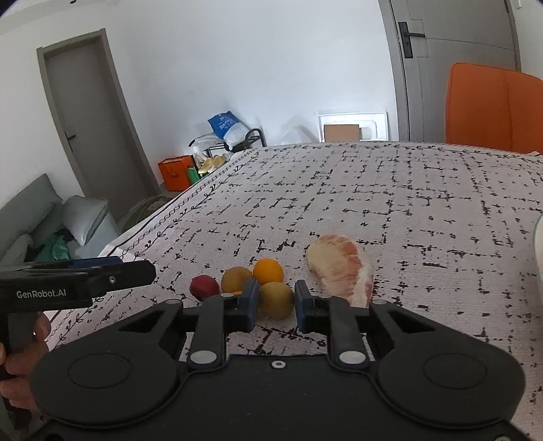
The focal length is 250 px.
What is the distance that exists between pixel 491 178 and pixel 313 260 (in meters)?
0.271

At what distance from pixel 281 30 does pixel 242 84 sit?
1.777 feet

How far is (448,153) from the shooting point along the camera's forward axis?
1.082 ft

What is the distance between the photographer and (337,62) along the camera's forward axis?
4.407ft

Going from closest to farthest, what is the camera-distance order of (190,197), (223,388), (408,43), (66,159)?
(223,388) < (190,197) < (408,43) < (66,159)

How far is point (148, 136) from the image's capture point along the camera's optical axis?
2.391m

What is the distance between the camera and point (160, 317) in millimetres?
76

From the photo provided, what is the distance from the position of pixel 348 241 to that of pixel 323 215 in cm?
6.8

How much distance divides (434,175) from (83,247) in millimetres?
1730

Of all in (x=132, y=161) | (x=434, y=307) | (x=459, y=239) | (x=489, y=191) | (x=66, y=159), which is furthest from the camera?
(x=132, y=161)

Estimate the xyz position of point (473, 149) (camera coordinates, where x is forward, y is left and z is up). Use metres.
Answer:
(0.326, -0.333, 0.130)

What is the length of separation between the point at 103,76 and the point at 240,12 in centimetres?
163.0

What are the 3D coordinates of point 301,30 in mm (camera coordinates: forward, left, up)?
(1287, -144, 1262)

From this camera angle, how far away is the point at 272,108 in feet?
5.708

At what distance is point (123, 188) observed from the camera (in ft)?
7.689

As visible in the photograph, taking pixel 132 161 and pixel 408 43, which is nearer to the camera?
pixel 408 43

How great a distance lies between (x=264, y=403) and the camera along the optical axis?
0.042m

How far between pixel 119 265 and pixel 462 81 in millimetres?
750

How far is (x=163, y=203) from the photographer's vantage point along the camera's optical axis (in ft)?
7.586

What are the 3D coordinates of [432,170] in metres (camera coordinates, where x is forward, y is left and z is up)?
(0.292, -0.208, 0.073)

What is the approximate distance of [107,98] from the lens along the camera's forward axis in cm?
193.4

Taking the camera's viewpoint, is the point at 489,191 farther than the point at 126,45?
No

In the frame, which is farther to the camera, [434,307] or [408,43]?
[408,43]
